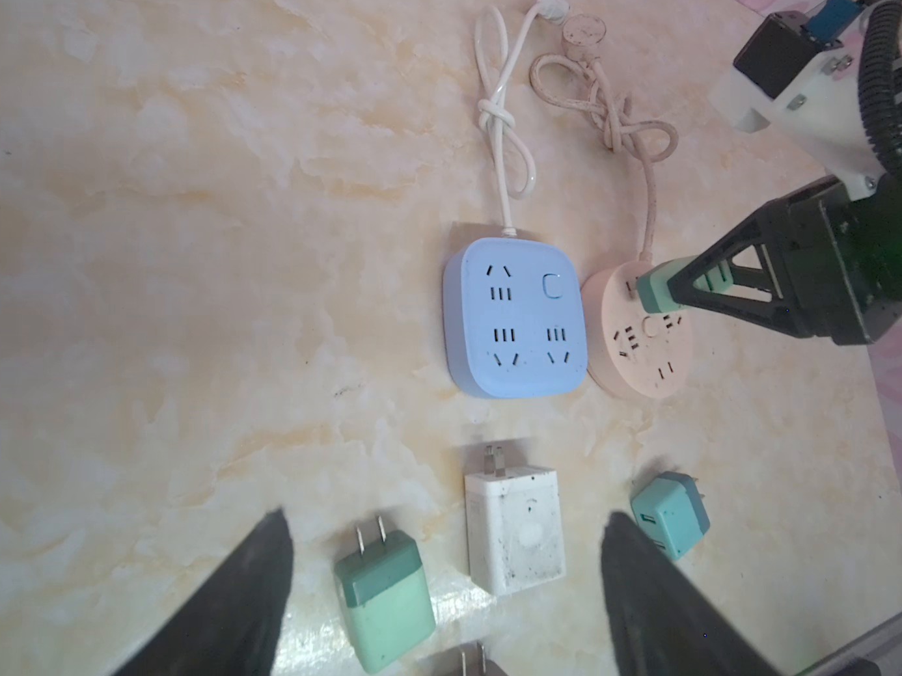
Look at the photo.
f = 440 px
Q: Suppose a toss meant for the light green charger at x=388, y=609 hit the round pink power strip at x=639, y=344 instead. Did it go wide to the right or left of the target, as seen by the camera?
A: Right.
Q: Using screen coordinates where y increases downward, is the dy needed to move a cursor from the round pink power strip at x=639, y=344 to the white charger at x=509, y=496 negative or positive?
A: Positive.
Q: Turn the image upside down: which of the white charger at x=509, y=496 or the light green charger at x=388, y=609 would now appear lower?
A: The white charger.
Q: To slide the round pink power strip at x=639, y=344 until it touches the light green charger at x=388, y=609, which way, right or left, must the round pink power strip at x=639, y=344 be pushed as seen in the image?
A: Left.
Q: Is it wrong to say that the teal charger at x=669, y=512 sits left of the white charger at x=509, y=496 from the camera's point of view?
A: Yes.
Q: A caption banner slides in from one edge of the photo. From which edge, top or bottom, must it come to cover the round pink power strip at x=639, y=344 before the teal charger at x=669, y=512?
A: Top.
